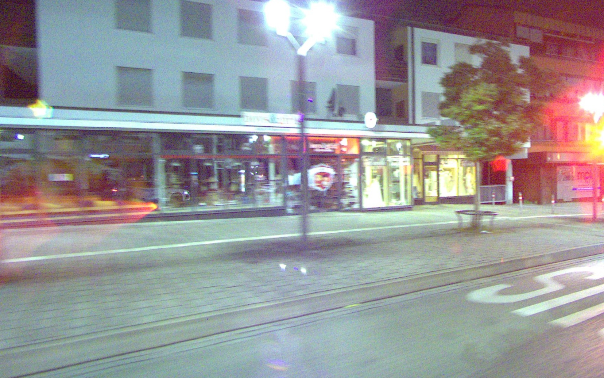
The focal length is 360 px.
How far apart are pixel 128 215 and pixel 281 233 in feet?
18.2

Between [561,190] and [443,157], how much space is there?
41.7ft

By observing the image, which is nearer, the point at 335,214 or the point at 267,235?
the point at 267,235

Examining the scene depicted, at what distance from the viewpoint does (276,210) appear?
13.6 m

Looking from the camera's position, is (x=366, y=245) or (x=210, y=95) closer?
(x=366, y=245)

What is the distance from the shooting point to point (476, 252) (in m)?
7.19

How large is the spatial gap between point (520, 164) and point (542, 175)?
1.54 m

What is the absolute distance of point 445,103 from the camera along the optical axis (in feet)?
40.5

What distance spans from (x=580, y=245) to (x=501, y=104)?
395 cm

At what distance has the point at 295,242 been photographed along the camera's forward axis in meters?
8.29

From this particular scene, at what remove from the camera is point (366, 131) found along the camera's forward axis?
14.6m

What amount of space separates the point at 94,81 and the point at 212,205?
6.92 m

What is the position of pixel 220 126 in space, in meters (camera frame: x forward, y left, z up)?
(12.03, 2.77, 2.02)

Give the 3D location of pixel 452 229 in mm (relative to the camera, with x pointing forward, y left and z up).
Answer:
(10506, -4390, -1142)

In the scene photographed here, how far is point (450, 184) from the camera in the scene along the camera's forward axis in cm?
2336

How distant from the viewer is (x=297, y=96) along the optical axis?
25.7 feet

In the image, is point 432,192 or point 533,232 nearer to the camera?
point 533,232

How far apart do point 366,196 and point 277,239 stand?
30.6 ft

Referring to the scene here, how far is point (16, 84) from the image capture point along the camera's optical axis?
22.2 metres

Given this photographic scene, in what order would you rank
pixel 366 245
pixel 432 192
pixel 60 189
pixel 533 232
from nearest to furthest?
pixel 366 245, pixel 533 232, pixel 60 189, pixel 432 192

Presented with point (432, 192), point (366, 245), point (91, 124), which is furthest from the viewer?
point (432, 192)

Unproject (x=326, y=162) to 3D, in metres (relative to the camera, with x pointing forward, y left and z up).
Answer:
(17.45, -1.18, 1.22)

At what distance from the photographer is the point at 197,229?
9619 millimetres
